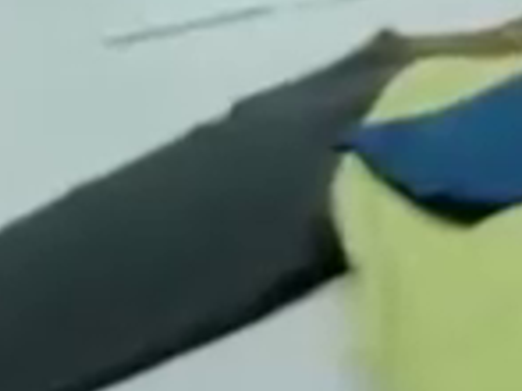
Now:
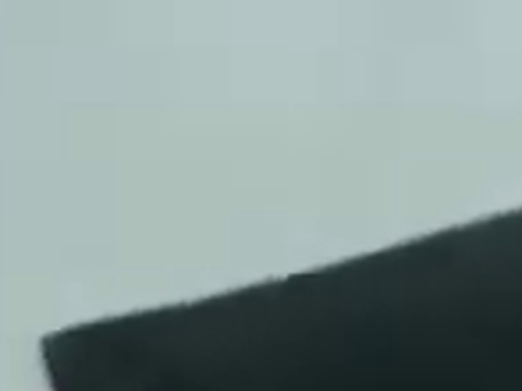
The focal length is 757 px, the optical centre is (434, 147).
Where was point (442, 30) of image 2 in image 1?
out of view
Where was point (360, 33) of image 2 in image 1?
out of view
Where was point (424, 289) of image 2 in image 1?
out of view
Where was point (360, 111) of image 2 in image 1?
out of view
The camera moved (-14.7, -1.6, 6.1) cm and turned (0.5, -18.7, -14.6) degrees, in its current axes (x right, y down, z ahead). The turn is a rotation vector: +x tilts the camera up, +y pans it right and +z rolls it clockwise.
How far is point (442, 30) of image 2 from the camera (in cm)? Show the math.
Match in image 1: out of view, so can't triangulate
Estimated depth ≈ 44.1 cm
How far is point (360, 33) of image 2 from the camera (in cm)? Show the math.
Match in image 1: out of view, so can't triangulate
Estimated depth ≈ 42.8 cm
